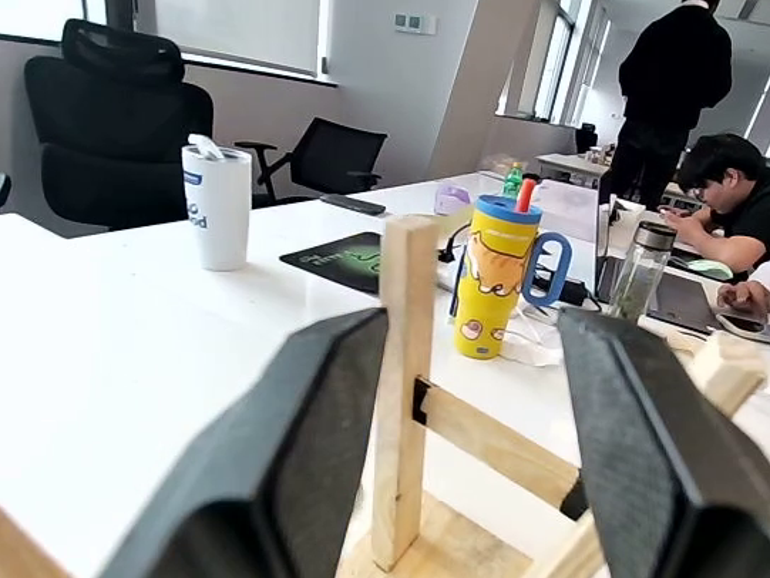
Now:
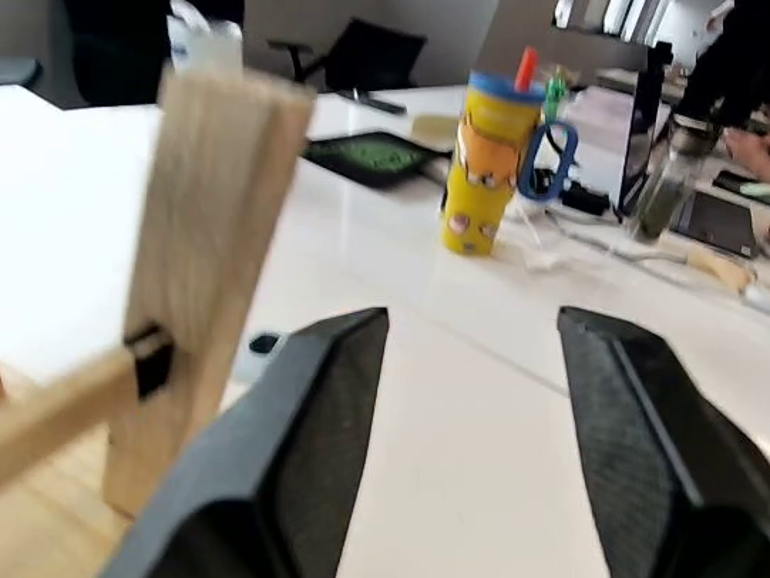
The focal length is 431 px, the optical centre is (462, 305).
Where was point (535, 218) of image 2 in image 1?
[527, 311]
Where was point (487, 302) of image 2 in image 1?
[510, 405]
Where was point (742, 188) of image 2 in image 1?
[690, 265]
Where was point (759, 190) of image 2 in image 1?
[705, 266]
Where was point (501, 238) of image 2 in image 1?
[508, 338]
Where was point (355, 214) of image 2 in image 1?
hidden
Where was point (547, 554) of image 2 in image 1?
out of view
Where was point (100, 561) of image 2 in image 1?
out of view
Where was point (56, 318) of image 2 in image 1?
[119, 477]
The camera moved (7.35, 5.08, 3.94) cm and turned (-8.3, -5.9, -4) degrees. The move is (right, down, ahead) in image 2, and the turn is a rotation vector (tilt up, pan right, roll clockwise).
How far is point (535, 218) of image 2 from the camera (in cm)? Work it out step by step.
Same point in image 1: (527, 311)
Lens distortion: small
With the camera's turn undone = (527, 311) rotated by (8.3, 5.9, 4) degrees = (576, 254)
Disparity in x = 576 - 535 = 41 px
Pixels from centre = 576 - 462 = 114 px
Depth = (focal length · move right - pixels from centre · move ahead) / disparity = (431 · 7.35 - 114 · 3.94) / 41 = (3167.85 - 449.16) / 41 = 2718.69 / 41 = 66.3 cm
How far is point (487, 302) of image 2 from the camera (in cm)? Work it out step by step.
Same point in image 1: (510, 405)
Lens distortion: small
With the camera's turn undone = (510, 405) rotated by (8.3, 5.9, 4) degrees = (549, 347)
Disparity in x = 549 - 487 = 62 px
Pixels from centre = 549 - 462 = 87 px
Depth = (focal length · move right - pixels from centre · move ahead) / disparity = (431 · 7.35 - 87 · 3.94) / 62 = (3167.85 - 342.78) / 62 = 2825.07 / 62 = 45.6 cm
